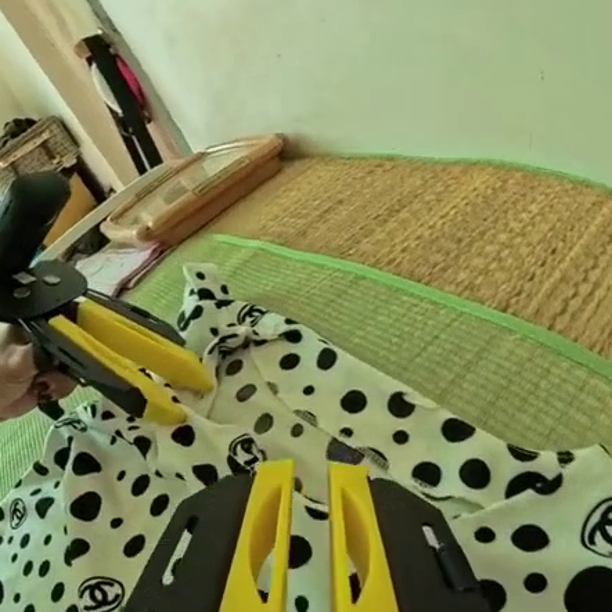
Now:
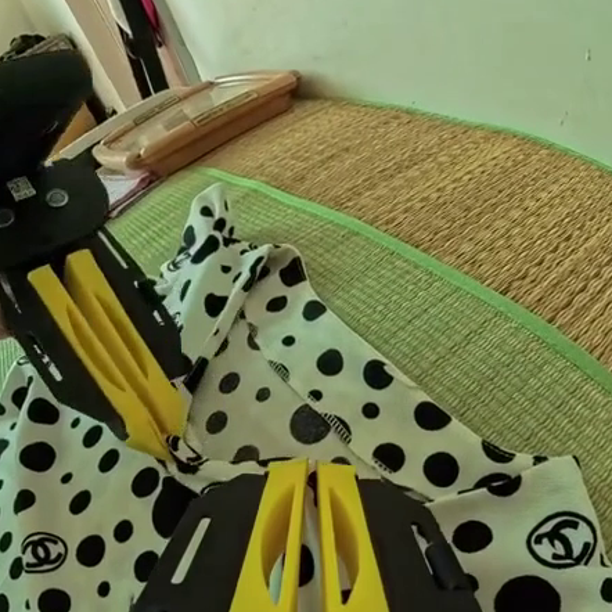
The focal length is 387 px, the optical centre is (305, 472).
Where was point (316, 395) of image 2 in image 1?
[347, 432]
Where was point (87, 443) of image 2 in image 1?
[136, 492]
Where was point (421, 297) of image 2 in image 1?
[430, 325]
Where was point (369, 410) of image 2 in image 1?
[399, 437]
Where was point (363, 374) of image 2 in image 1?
[387, 406]
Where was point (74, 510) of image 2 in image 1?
[128, 553]
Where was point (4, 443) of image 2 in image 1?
[50, 501]
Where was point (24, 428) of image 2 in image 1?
[69, 483]
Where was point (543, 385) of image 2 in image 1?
[553, 386]
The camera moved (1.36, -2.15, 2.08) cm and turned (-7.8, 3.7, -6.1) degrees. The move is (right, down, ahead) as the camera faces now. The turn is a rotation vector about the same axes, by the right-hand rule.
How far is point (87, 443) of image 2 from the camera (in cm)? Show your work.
Match in image 1: (136, 492)
Lens distortion: too large to triangulate
Depth ≈ 34.4 cm
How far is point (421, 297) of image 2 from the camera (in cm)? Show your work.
Match in image 1: (430, 325)
Lens distortion: too large to triangulate
Depth ≈ 31.3 cm
